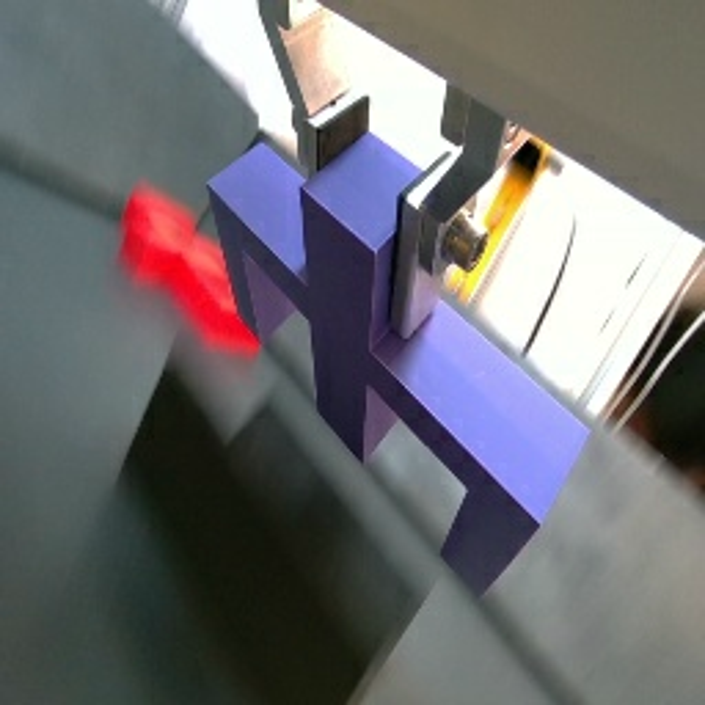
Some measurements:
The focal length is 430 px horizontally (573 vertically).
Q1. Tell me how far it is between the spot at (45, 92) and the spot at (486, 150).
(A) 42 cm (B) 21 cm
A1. A

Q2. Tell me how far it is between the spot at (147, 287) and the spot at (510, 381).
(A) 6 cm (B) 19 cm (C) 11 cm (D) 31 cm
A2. D

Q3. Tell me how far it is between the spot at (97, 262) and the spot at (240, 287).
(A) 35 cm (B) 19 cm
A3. B

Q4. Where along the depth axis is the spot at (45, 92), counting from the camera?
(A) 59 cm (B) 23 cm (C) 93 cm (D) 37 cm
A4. D

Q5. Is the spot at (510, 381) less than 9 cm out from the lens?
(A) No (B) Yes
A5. A

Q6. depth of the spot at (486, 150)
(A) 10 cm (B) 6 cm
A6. A

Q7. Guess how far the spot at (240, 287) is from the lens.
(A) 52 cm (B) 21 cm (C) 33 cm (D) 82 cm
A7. B

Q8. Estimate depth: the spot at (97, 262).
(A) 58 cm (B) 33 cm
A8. B

